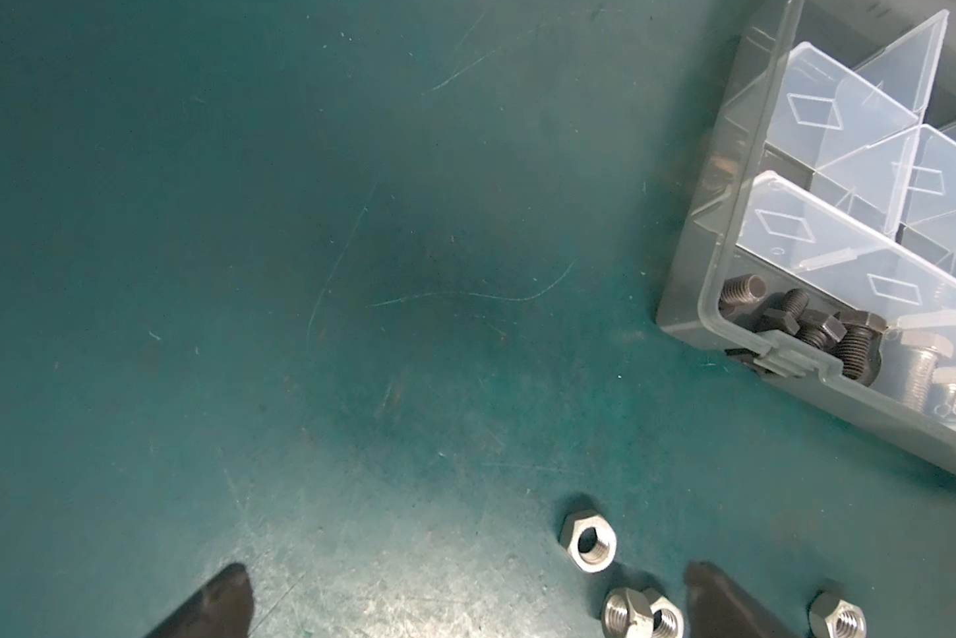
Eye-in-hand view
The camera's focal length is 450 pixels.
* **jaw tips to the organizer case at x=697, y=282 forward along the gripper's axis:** 5.4 in
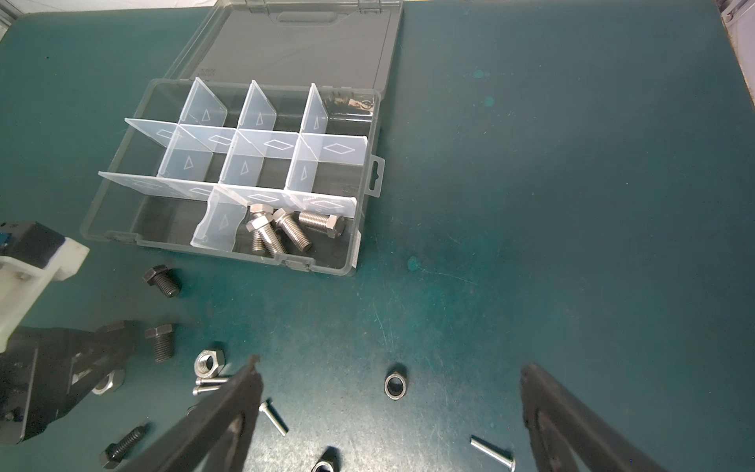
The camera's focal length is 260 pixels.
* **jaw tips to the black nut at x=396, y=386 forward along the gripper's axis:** 4.1 in
